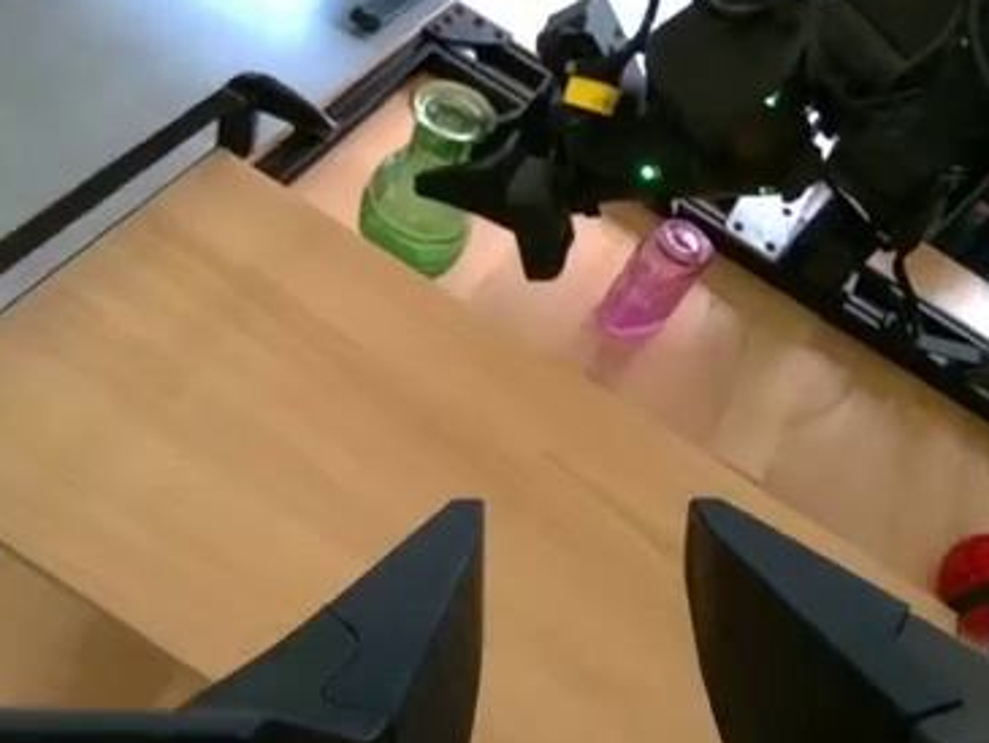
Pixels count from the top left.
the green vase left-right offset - 0.06 metres left.
